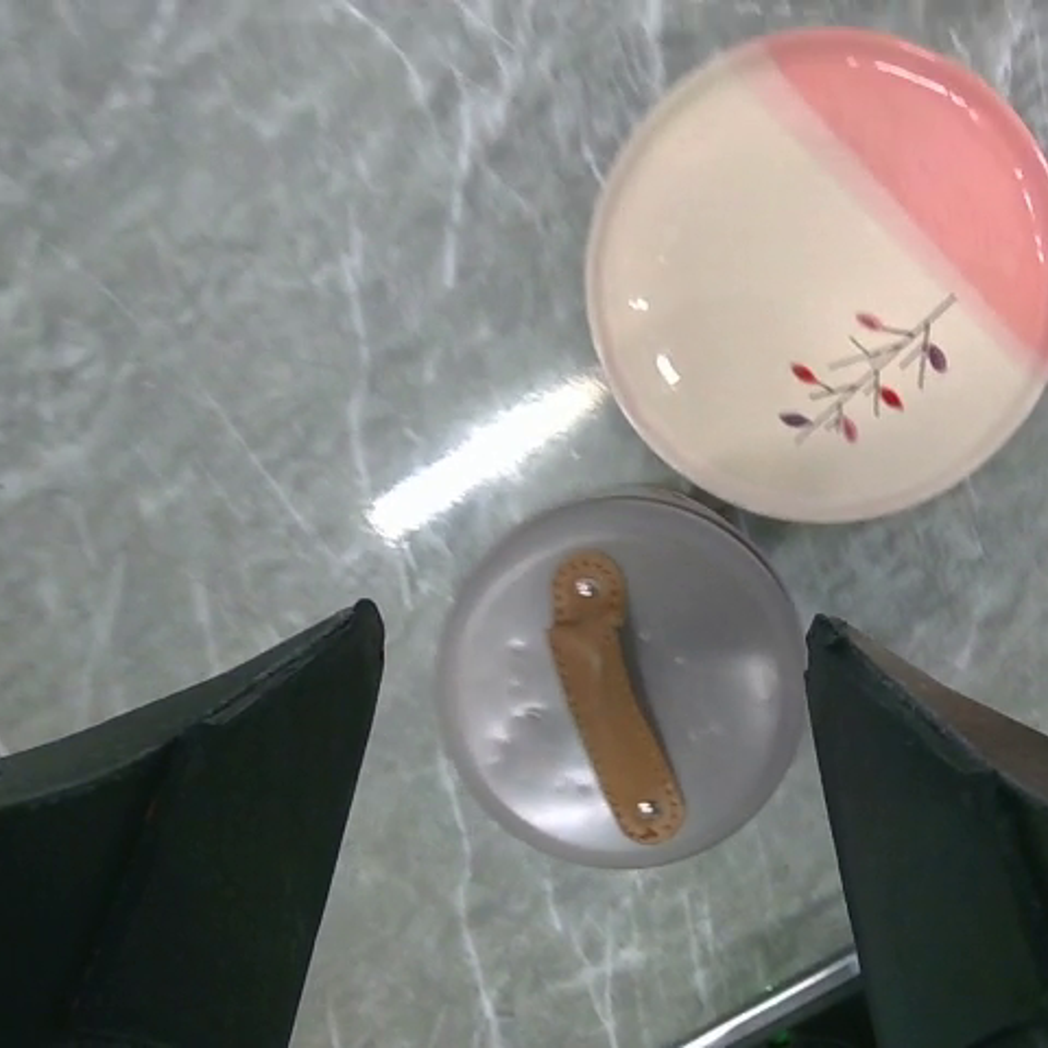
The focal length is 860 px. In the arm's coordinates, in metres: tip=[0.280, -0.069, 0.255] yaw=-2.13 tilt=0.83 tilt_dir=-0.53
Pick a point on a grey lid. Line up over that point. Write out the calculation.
Grey lid: pixel (712, 638)
Going straight down, the gripper lands at: (616, 579)
Gap right in the image ≈ 0.027 m
Gap up in the image ≈ -0.016 m
Image right, in the arm's axes = (cos(yaw), sin(yaw)) = (cos(-2.13), sin(-2.13)) = (-0.531, -0.848)
Image up, in the arm's axes = (-sin(yaw), cos(yaw)) = (0.848, -0.531)
Move = gap right * image right + gap up * image up = 0.027 * (-0.531, -0.848) + (-0.016) * (0.848, -0.531) = (-0.028, -0.014) m
Target = tip + move = (0.280, -0.069) + (-0.028, -0.014) = (0.252, -0.083) m
Length of the move = sqrt((-0.028)^2 + (-0.014)^2) = 0.031 m
Already lined up (within 0.02 m)? 0.031 >= 0.02, so no
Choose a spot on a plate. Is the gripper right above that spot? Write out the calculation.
Plate: pixel (830, 271)
Going straight down, the gripper lands at: (616, 579)
Gap right in the image ≈ 0.085 m
Gap up in the image ≈ 0.120 m
Image right, in the arm's axes = (cos(yaw), sin(yaw)) = (cos(-2.13), sin(-2.13)) = (-0.531, -0.848)
Image up, in the arm's axes = (-sin(yaw), cos(yaw)) = (0.848, -0.531)
Move = gap right * image right + gap up * image up = 0.085 * (-0.531, -0.848) + 0.120 * (0.848, -0.531) = (0.057, -0.136) m
Target = tip + move = (0.280, -0.069) + (0.057, -0.136) = (0.337, -0.205) m
Length of the move = sqrt(0.057^2 + (-0.136)^2) = 0.147 m
Lined up (within 0.02 m)? 0.147 >= 0.02, so no
